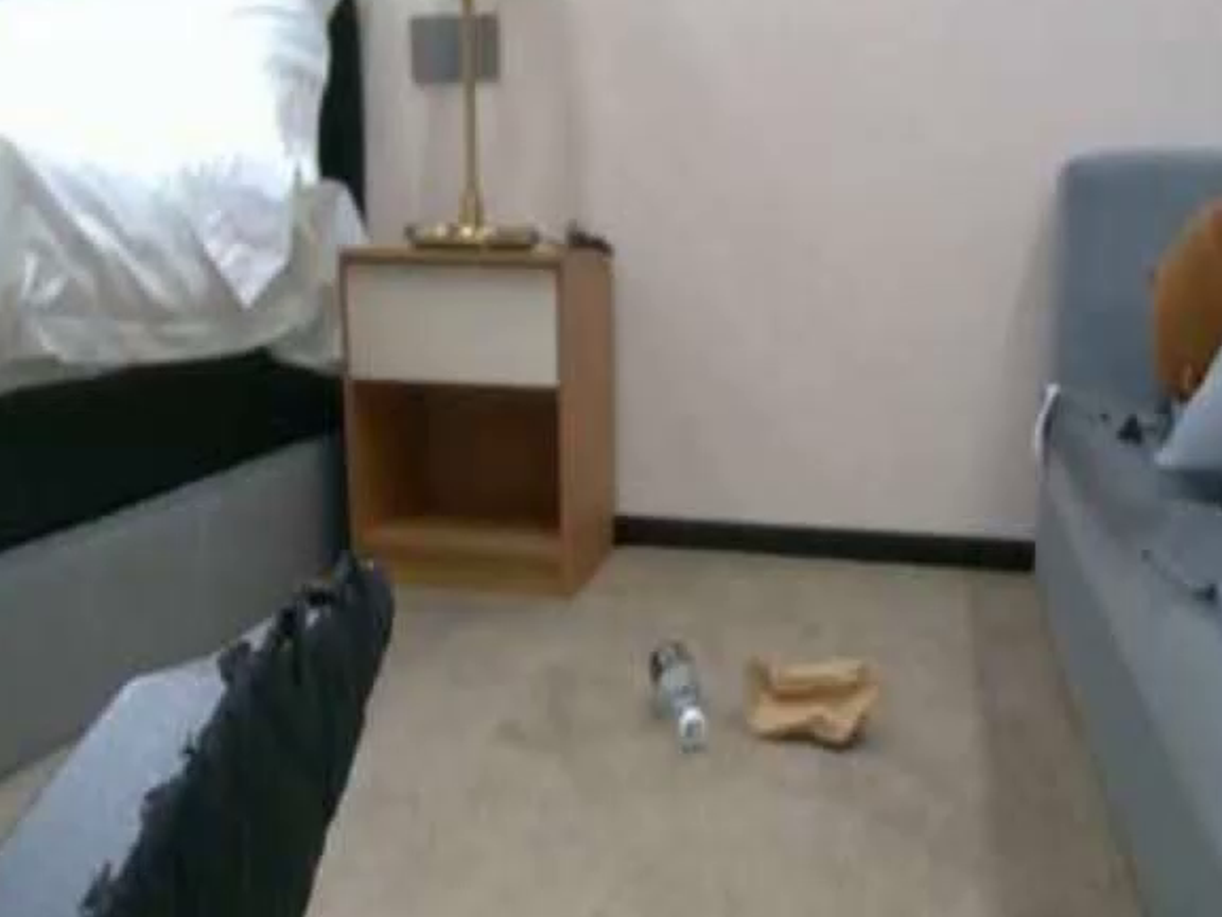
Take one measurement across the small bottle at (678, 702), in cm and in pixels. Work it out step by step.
Real size ≈ 13.1 cm
Edge pixels: (668, 644), (687, 750)
Apparent size = √((687 − 668)² + (750 − 644)²) = 108 px
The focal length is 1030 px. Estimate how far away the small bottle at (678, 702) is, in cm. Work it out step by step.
Distance from the camera = focal length × real size / apparent size = 1030 × 13.1 / 108 = 124.9 cm
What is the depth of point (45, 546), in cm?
122.2
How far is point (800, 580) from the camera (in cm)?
190.9
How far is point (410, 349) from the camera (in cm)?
172.7
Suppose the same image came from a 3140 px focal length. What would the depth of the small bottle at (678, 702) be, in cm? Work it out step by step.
Distance from the camera = focal length × real size / apparent size = 3140 × 13.1 / 108 = 380.9 cm
